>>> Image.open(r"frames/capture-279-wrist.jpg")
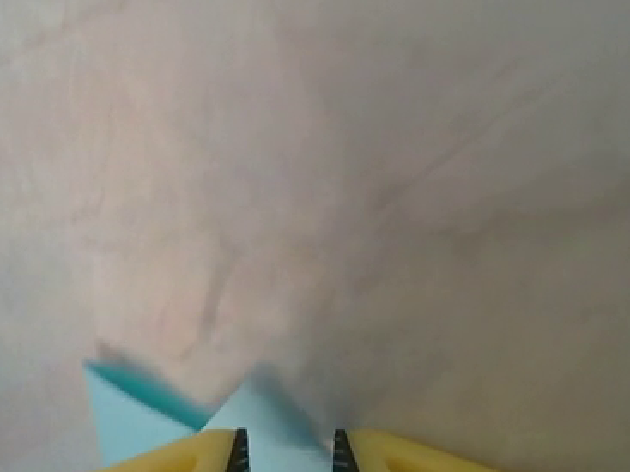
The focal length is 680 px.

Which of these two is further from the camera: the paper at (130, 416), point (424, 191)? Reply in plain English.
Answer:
Given the paper at (130, 416) and point (424, 191), the farther one from the lens is the paper at (130, 416).
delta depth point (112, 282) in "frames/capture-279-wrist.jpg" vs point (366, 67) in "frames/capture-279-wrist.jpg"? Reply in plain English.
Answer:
Point (112, 282) in "frames/capture-279-wrist.jpg" is farther from the camera than point (366, 67) in "frames/capture-279-wrist.jpg" by 4.7 centimeters.
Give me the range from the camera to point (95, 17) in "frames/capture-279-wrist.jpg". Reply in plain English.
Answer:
Seen from the camera, point (95, 17) in "frames/capture-279-wrist.jpg" lies at a depth of 9.7 centimeters.
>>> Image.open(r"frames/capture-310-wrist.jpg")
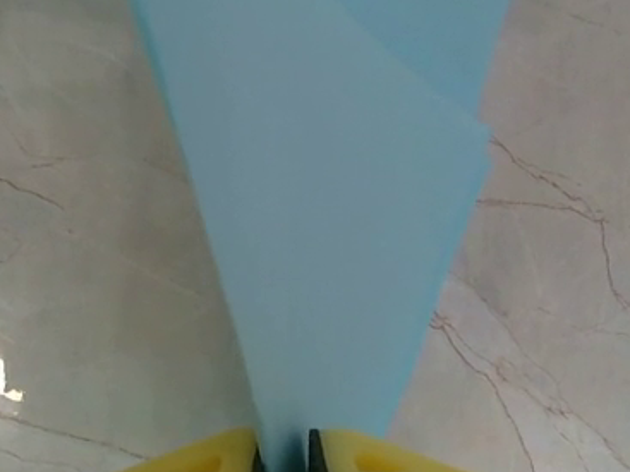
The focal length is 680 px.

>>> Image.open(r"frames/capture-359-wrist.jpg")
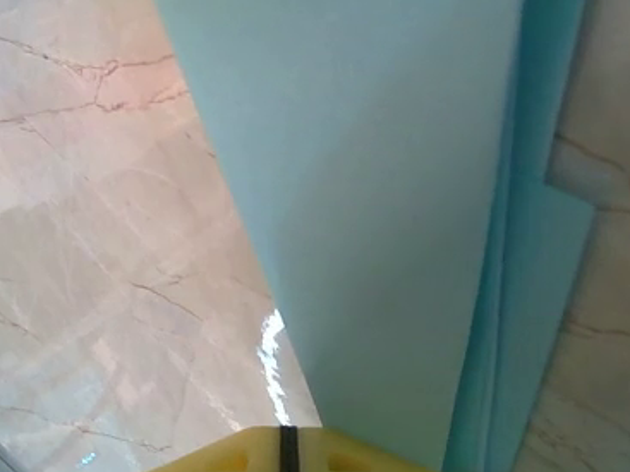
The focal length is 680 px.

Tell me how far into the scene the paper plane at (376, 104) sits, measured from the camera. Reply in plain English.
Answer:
The picture puts the paper plane at (376, 104) at a depth of 6.2 centimeters.
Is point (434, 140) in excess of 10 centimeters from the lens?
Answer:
nope
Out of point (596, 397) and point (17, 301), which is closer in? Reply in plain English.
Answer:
Of point (17, 301) and point (596, 397), the one nearer the lens is point (596, 397).
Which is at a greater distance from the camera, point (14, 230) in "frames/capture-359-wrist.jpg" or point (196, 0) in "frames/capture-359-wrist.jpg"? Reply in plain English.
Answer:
When point (14, 230) in "frames/capture-359-wrist.jpg" and point (196, 0) in "frames/capture-359-wrist.jpg" are compared by camera distance, the farther is point (14, 230) in "frames/capture-359-wrist.jpg".
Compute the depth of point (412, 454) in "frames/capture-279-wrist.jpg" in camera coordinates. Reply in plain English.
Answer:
Point (412, 454) in "frames/capture-279-wrist.jpg" is at a depth of 8.1 centimeters.
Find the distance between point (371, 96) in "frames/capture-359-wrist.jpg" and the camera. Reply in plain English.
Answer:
The distance between the lens and point (371, 96) in "frames/capture-359-wrist.jpg" is 6.3 centimeters.
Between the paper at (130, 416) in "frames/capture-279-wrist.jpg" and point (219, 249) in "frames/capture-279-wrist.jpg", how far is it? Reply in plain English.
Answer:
Taking depth into account, point (219, 249) in "frames/capture-279-wrist.jpg" and the paper at (130, 416) in "frames/capture-279-wrist.jpg" are 5.2 centimeters apart.
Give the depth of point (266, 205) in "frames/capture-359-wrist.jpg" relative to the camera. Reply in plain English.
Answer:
Seen from the camera, point (266, 205) in "frames/capture-359-wrist.jpg" lies at a depth of 8.1 centimeters.
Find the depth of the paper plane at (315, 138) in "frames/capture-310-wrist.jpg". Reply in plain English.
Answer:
The distance between the lens and the paper plane at (315, 138) in "frames/capture-310-wrist.jpg" is 11.9 centimeters.
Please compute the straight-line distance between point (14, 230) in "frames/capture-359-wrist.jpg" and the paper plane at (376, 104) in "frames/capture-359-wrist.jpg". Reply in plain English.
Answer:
The direct distance between point (14, 230) in "frames/capture-359-wrist.jpg" and the paper plane at (376, 104) in "frames/capture-359-wrist.jpg" works out to 11.3 centimeters.
